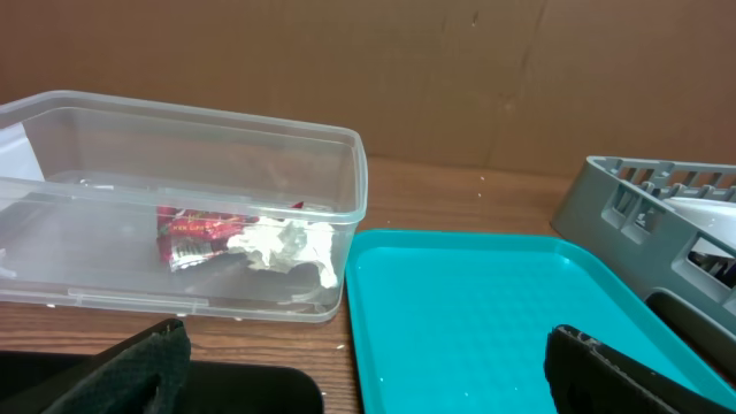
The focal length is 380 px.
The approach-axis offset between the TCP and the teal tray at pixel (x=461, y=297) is 21.7 centimeters.
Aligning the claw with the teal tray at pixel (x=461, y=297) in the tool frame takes 9.0 centimeters to the right and 16.5 centimeters down.
